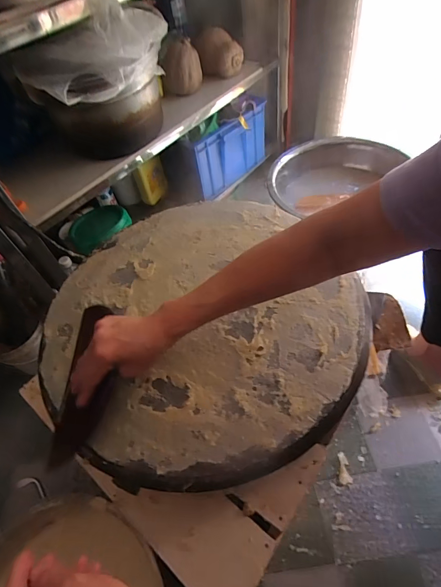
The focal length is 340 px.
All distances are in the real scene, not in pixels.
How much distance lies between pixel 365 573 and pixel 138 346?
0.643 meters

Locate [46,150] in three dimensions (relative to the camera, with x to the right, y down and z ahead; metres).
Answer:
(-0.496, -0.407, 0.952)

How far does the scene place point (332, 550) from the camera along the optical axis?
67.0 cm

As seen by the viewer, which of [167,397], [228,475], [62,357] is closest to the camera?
[228,475]

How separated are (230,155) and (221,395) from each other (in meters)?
0.990

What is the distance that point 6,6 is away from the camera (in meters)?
0.507

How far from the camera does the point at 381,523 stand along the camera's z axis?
68.4cm

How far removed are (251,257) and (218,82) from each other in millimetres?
893

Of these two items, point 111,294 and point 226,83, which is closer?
point 111,294

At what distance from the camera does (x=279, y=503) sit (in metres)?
0.517

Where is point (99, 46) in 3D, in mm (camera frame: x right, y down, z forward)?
(-234, -476, 644)

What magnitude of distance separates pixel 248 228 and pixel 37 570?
51.7 centimetres

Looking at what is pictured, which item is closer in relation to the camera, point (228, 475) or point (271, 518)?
point (228, 475)

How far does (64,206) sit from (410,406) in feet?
3.075

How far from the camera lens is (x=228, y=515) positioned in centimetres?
51.8

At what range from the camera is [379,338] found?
0.647 m

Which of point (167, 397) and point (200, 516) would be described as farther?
point (200, 516)

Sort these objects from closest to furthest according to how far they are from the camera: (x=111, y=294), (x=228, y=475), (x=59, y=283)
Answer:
1. (x=228, y=475)
2. (x=111, y=294)
3. (x=59, y=283)

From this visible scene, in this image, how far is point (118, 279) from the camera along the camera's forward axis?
0.565 metres

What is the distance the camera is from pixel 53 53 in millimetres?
626

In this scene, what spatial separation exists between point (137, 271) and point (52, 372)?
0.662 ft

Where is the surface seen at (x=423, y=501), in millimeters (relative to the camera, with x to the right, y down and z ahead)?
(411, 422, 696)

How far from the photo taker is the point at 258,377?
1.418 ft
